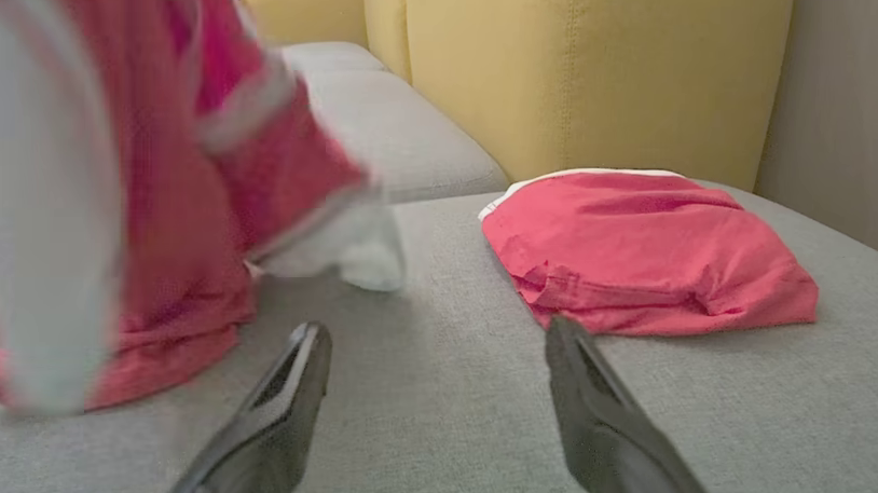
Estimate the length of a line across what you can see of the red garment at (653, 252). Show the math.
Physical span ≈ 17.2 cm
Endpoints: (496, 252), (791, 252)
Span in pixels = 791 - 496 = 295 px
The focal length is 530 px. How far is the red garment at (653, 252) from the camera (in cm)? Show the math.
Distance from the camera = focal length * physical span / span in pixels = 530 * 17.2 / 295 = 30.9 cm
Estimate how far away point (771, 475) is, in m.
0.216
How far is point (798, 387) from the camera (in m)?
0.254
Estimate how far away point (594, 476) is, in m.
0.083
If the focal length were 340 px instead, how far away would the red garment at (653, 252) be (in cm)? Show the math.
Distance from the camera = focal length * physical span / span in pixels = 340 * 17.2 / 295 = 19.8 cm
